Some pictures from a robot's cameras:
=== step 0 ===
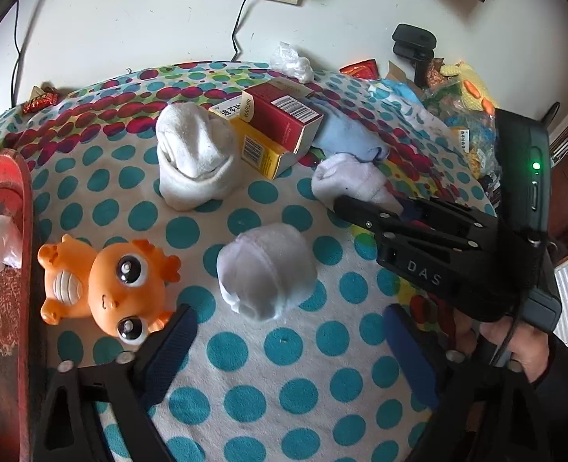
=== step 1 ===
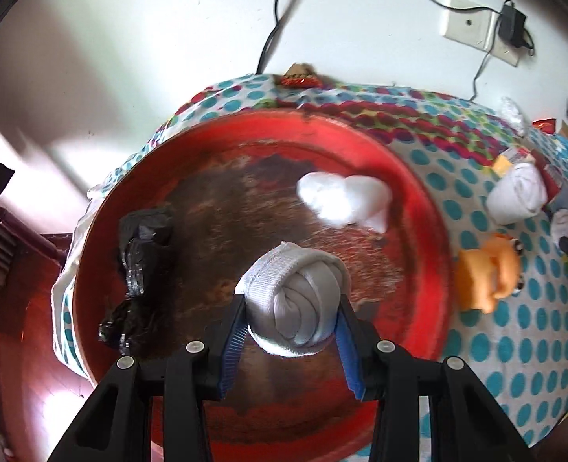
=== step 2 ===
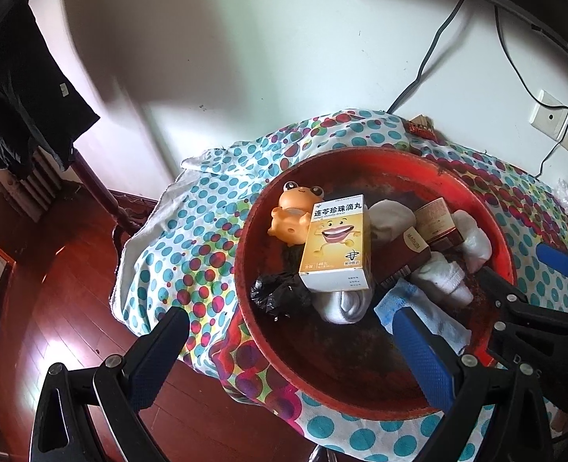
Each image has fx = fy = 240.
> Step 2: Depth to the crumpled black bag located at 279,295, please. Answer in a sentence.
In camera coordinates, the crumpled black bag located at 279,295 has a depth of 7.3 in.
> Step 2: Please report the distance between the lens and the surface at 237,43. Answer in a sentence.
Looking through the camera, the surface at 237,43 is about 14.7 in away.
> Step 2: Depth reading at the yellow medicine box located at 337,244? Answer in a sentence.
The yellow medicine box located at 337,244 lies at roughly 7.3 in from the camera.
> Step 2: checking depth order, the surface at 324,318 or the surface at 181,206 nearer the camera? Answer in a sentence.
Looking at the surface at 324,318 and the surface at 181,206, what sits nearer the lens is the surface at 324,318.
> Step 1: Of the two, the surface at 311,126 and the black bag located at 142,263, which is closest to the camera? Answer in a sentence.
The surface at 311,126 and the black bag located at 142,263 differ in depth, and the closer of them is the black bag located at 142,263.
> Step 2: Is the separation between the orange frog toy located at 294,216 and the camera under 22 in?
Yes
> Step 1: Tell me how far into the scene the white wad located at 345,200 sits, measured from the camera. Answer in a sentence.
The distance between the lens and the white wad located at 345,200 is 6.8 in.
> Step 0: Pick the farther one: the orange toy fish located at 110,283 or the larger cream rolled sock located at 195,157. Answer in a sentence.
Of the orange toy fish located at 110,283 and the larger cream rolled sock located at 195,157, the more remote from the camera is the larger cream rolled sock.
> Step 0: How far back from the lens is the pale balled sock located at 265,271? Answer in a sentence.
The distance between the lens and the pale balled sock located at 265,271 is 3.9 in.
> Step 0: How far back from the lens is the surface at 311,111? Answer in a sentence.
The distance between the lens and the surface at 311,111 is 6.6 in.
